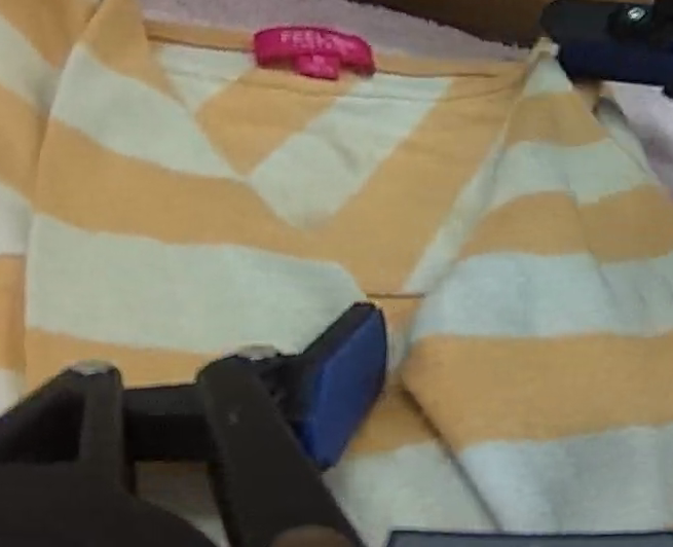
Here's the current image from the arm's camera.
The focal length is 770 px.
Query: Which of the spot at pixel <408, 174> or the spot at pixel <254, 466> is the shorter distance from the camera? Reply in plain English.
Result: Between the spot at pixel <254, 466> and the spot at pixel <408, 174>, the nearer to the camera turns out to be the spot at pixel <254, 466>.
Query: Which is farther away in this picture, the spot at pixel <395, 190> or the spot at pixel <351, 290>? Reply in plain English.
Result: As for the spot at pixel <395, 190> and the spot at pixel <351, 290>, the farther away is the spot at pixel <395, 190>.
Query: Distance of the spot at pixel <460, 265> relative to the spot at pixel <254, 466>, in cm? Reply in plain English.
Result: The 3D distance between the spot at pixel <254, 466> and the spot at pixel <460, 265> comes to 10.8 cm.
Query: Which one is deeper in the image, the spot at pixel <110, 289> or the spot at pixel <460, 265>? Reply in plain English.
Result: Of the spot at pixel <460, 265> and the spot at pixel <110, 289>, the more distant from the viewpoint is the spot at pixel <460, 265>.
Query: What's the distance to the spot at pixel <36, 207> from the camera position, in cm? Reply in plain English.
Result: The estimated depth of the spot at pixel <36, 207> from the camera is 15.4 cm.
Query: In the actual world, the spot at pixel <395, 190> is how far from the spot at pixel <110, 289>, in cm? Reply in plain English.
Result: The vector from the spot at pixel <395, 190> to the spot at pixel <110, 289> has a length of 9.1 cm.
